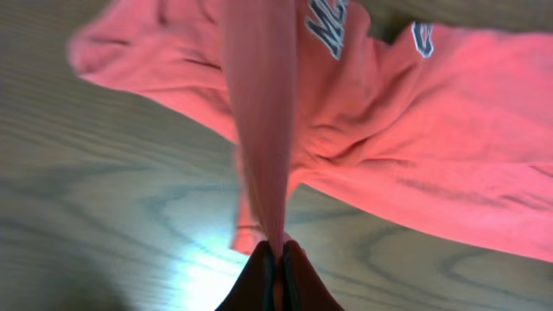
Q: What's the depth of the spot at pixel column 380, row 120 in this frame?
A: I'd say 0.278 metres.
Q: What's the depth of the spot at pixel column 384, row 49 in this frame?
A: I'd say 0.274 metres.
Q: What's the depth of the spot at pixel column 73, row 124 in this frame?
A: I'd say 0.247 metres.
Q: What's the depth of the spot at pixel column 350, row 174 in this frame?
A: I'd say 0.277 metres.
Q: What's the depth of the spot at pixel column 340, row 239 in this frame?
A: I'd say 0.282 metres.
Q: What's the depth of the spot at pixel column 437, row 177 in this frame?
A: I'd say 0.294 metres.
